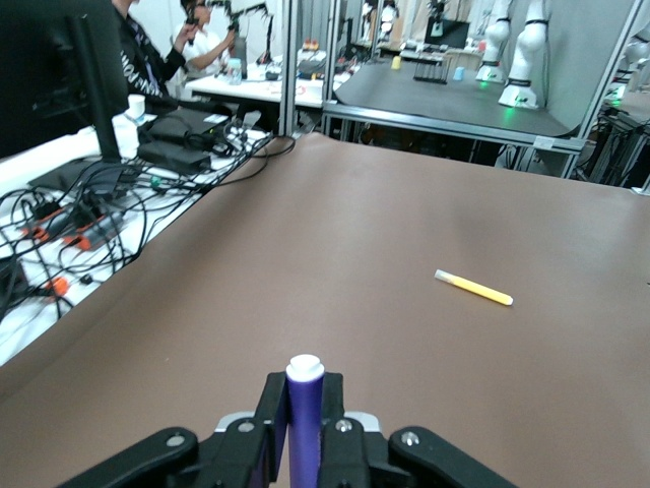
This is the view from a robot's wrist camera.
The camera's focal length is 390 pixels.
How far off is the purple pen from whoever took this picture (mm)? No need to be exact. Approx. 147 mm
Could you figure out which of the surface at (366, 206) and the surface at (165, 270) is farther away? The surface at (366, 206)
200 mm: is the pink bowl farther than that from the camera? Not visible
